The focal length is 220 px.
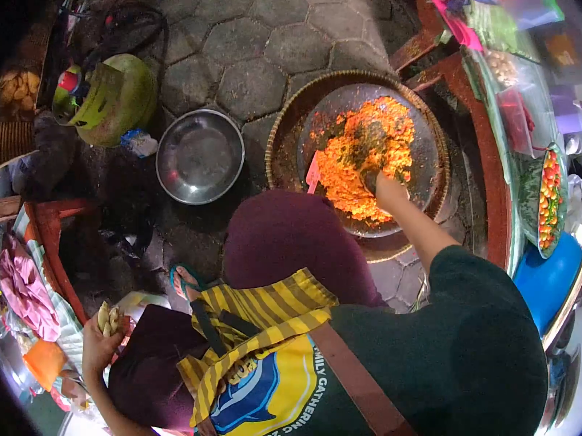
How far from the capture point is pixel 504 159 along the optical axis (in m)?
0.31

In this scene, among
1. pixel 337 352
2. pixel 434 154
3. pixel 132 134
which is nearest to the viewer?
pixel 337 352

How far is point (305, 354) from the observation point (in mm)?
188

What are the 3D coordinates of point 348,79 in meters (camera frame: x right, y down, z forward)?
(0.157, -0.404, 0.545)

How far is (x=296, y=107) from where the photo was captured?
0.57 metres

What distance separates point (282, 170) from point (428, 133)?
0.43m

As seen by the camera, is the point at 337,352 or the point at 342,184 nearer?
the point at 337,352

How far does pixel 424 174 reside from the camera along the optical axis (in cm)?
54.8

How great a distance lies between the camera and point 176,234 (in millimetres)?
602

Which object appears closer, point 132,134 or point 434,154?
point 132,134

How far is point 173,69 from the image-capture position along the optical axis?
511mm

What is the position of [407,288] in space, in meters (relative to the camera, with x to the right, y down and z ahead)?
(0.422, 0.261, 0.712)

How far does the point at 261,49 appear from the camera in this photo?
0.53 meters

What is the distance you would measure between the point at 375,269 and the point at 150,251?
29.14 inches

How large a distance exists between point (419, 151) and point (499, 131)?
0.26 metres

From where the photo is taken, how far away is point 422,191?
55.8cm

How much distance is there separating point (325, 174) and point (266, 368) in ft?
1.48

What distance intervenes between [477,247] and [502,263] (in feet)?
1.35

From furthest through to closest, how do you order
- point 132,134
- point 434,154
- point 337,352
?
point 434,154, point 132,134, point 337,352

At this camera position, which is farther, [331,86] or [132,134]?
[331,86]

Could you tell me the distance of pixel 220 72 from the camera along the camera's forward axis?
1.752ft

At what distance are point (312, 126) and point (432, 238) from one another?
0.36m

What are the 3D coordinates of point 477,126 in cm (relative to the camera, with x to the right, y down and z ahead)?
(43.6, -22.4, 35.8)
